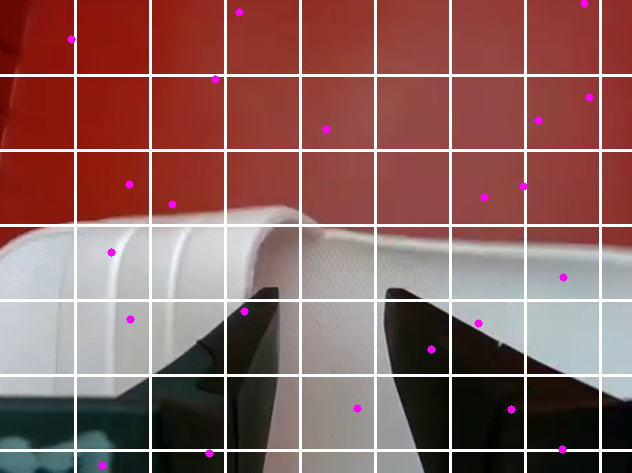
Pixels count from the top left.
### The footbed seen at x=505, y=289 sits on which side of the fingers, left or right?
right

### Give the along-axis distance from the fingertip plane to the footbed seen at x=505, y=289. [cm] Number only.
3.8

